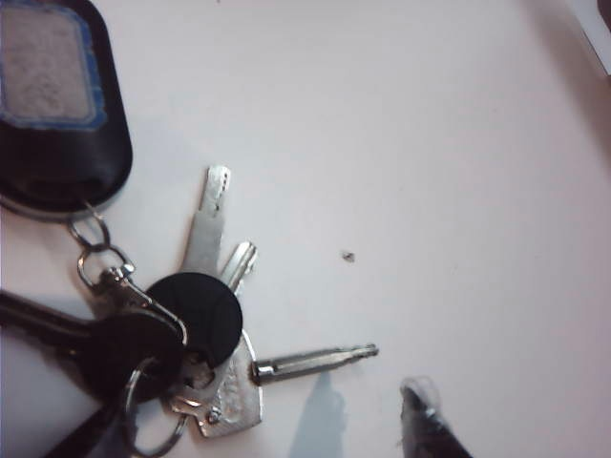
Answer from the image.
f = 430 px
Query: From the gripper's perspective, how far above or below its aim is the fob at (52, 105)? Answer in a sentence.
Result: Shift 2.1 inches up to line up.
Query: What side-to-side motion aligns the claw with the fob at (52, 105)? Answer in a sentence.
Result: My estimate is 2.1 inches to the left.
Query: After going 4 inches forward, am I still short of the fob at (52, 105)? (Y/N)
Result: N
